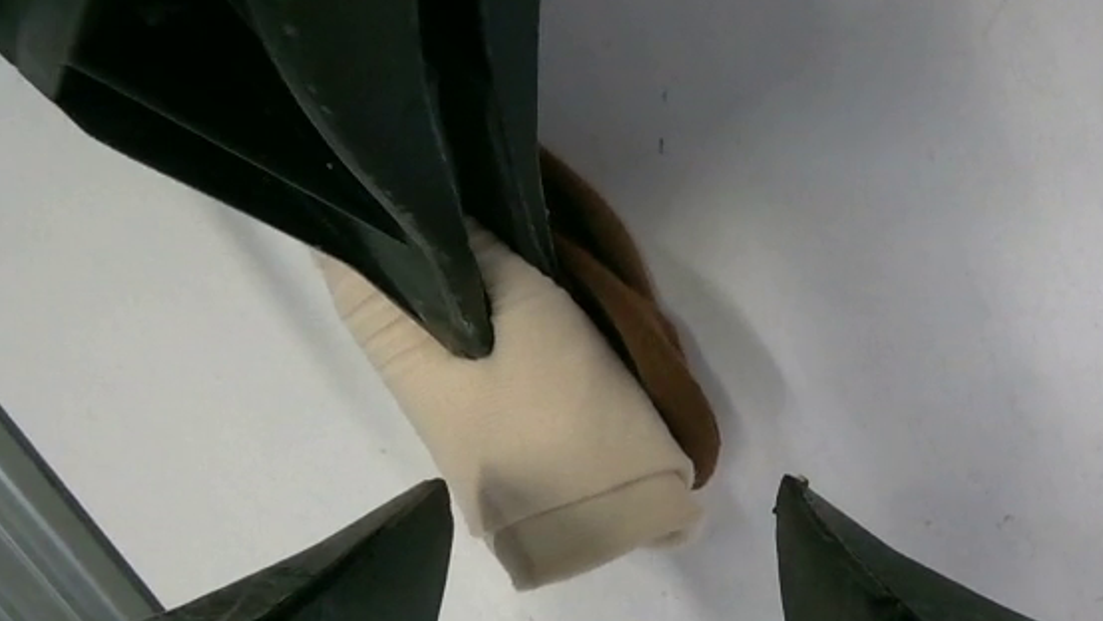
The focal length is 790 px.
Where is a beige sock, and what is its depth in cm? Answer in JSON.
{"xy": [556, 456], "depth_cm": 14.6}
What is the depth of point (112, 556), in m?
0.252
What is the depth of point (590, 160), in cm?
17.0
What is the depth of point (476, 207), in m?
0.130
